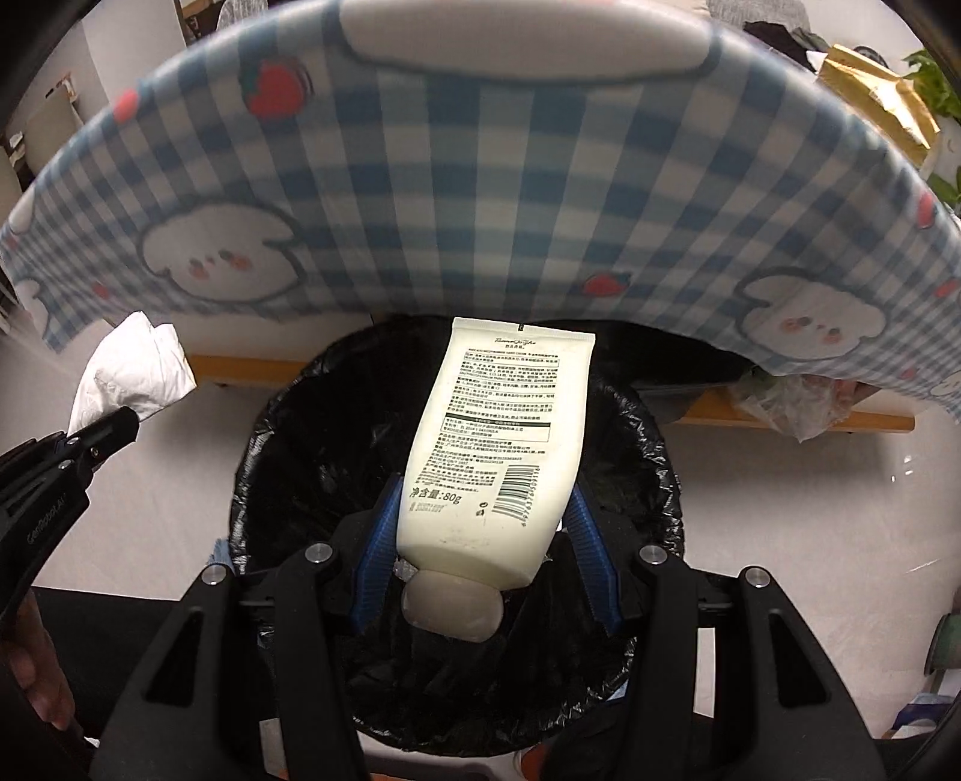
Q1. check: width of the cream-coloured tube < 0.9 in?
A1. nope

Q2. Give me the depth of the blue checked cloth. Use inches. Round it. Answer in a sentence.
A2. The camera sees the blue checked cloth at a depth of 4 in.

Q3. Estimate the distance from the camera to the cream-coloured tube. Use inches. Round it. Answer in a sentence.
A3. The depth of the cream-coloured tube is 4 in.

